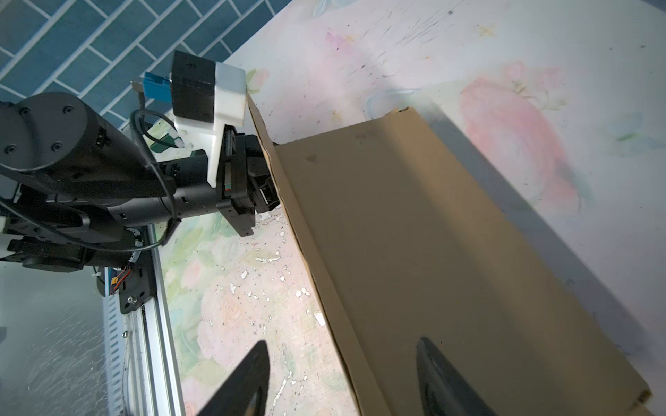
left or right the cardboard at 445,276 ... right
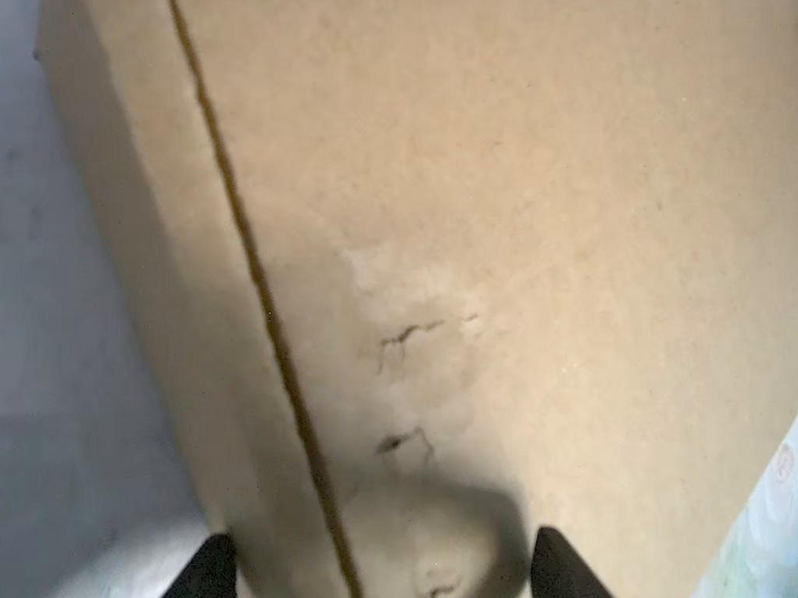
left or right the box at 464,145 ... right
